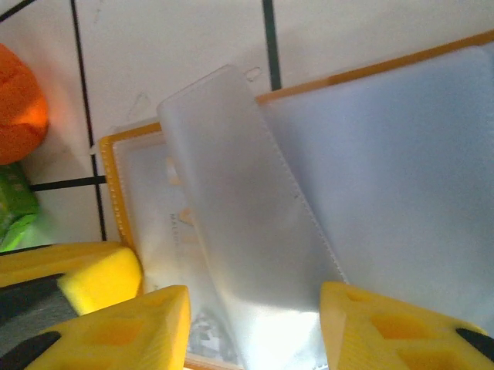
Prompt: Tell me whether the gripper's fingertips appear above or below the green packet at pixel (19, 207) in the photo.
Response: below

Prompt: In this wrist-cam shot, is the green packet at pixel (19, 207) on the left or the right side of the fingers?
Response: left

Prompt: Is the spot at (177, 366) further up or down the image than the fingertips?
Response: down

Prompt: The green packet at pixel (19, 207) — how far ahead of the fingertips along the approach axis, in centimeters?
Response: about 7.5 centimeters

